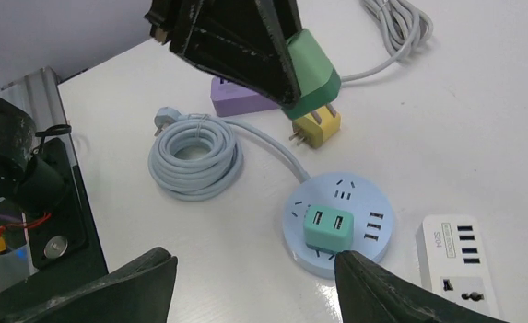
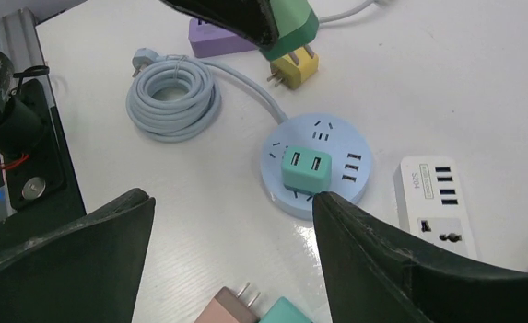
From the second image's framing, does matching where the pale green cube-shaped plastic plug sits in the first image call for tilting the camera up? yes
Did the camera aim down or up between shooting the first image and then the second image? down
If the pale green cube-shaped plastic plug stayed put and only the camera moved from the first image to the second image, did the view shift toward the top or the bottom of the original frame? the bottom
